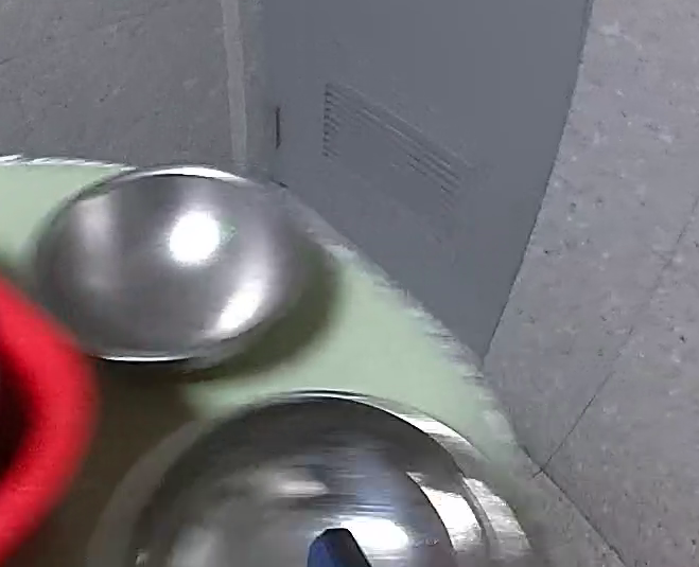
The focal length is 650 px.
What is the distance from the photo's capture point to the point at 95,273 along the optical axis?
0.884ft

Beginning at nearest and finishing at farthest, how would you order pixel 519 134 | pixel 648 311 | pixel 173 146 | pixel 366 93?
pixel 648 311 → pixel 519 134 → pixel 366 93 → pixel 173 146

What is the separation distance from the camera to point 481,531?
0.19 m

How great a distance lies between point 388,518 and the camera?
0.19 metres

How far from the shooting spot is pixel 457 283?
1458 millimetres

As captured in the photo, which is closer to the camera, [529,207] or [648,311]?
[648,311]

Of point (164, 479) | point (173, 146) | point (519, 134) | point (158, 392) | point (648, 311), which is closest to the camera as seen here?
point (164, 479)

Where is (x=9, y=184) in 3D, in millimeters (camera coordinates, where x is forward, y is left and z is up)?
(353, 198, 64)

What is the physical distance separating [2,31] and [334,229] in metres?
0.97

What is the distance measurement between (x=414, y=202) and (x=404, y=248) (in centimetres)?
13.9

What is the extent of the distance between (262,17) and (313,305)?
1.43m

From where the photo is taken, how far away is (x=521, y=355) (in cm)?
128.7

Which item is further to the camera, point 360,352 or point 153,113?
point 153,113

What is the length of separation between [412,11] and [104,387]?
1.12m

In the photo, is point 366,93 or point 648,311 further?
point 366,93

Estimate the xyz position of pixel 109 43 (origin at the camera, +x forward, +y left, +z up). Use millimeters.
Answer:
(1381, 513, 570)

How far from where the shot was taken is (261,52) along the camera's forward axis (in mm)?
1624

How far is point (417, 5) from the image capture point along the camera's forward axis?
1.19 m

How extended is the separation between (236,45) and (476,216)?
2.533ft

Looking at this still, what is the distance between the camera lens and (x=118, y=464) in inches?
9.95

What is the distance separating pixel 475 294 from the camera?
1414mm

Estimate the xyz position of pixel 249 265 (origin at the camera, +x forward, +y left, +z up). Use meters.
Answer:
(0.285, 0.043, 0.008)

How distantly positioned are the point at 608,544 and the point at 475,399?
1146 mm
